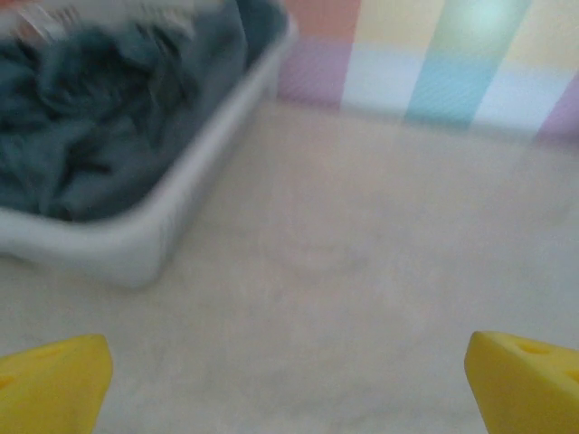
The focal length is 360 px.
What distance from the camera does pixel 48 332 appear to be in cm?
23.6

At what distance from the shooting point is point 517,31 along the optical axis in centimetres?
38.6

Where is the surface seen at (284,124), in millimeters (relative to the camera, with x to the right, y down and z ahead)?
(0, -116, 440)

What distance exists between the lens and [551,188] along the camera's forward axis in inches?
15.48

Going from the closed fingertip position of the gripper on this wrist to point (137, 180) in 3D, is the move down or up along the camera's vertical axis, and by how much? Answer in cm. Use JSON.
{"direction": "up", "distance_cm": 6.4}

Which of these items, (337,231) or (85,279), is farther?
(337,231)

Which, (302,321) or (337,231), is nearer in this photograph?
(302,321)

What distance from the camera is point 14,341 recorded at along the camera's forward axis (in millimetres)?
230

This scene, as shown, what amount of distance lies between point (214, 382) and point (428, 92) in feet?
1.35

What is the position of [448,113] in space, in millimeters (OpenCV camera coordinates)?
(214, -137, 461)

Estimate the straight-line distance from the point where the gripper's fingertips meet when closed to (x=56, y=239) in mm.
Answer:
130

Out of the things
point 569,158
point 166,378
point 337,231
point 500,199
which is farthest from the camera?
point 569,158

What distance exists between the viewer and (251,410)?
21.4 cm

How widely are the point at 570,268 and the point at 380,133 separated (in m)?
0.24

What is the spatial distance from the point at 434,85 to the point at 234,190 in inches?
11.35

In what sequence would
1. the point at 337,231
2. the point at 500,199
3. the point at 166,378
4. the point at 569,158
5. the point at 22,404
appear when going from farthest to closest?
the point at 569,158
the point at 500,199
the point at 337,231
the point at 166,378
the point at 22,404

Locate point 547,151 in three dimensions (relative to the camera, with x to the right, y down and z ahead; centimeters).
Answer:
(33.5, -8.5, 44.6)

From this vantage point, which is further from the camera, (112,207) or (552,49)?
(552,49)

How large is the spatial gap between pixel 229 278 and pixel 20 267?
159 mm

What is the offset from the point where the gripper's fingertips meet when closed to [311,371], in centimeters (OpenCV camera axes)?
(1.7, 6.6, 14.0)

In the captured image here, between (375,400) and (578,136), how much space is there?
458 millimetres

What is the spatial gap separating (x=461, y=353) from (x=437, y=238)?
110 millimetres

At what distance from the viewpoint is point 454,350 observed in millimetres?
251

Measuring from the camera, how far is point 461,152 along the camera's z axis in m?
0.43

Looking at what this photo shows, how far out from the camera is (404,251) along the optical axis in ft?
1.02

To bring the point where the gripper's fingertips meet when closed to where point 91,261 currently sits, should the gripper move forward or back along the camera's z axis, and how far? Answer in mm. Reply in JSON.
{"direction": "forward", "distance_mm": 86}

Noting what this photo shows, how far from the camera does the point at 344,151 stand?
0.41 metres
